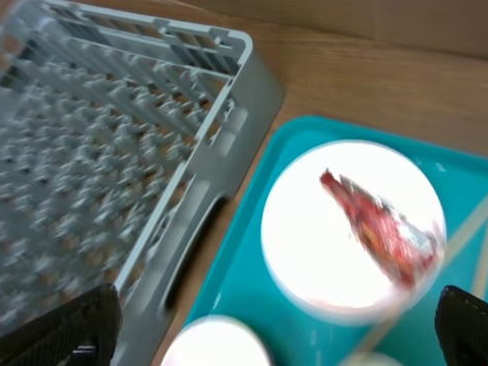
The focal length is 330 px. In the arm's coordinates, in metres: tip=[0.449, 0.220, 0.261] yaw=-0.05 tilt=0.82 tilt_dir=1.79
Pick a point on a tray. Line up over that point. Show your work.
Tray: at (305, 341)
Where the gripper would land: (348, 304)
Gap right in the picture ~ -0.045 m
Gap up in the picture ~ -0.036 m
Picture right, in the arm's axes = (cos(yaw), sin(yaw)) = (cos(-0.05), sin(-0.05)) = (0.999, -0.050)
Picture up, in the arm's axes = (-sin(yaw), cos(yaw)) = (0.050, 0.999)
Move = gap right * picture right + gap up * picture up = -0.045 * (0.999, -0.050) + (-0.036) * (0.050, 0.999) = (-0.047, -0.034) m
Goal = tip + move = (0.449, 0.220) + (-0.047, -0.034) = (0.402, 0.186) m
Length of the move = sqrt((-0.047)**2 + (-0.034)**2) = 0.058 m
Already lined up (within 0.02 m)? 0.058 >= 0.02, so no
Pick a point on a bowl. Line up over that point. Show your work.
Bowl: at (330, 279)
Where the gripper would land: (348, 304)
Gap right in the picture ~ -0.016 m
Gap up in the picture ~ 0.024 m
Picture right, in the arm's axes = (cos(yaw), sin(yaw)) = (cos(-0.05), sin(-0.05)) = (0.999, -0.050)
Picture up, in the arm's axes = (-sin(yaw), cos(yaw)) = (0.050, 0.999)
Move = gap right * picture right + gap up * picture up = -0.016 * (0.999, -0.050) + 0.024 * (0.050, 0.999) = (-0.015, 0.025) m
Goal = tip + move = (0.449, 0.220) + (-0.015, 0.025) = (0.434, 0.245) m
Length of the move = sqrt((-0.015)**2 + 0.025**2) = 0.029 m
Already lined up (within 0.02 m)? 0.029 >= 0.02, so no
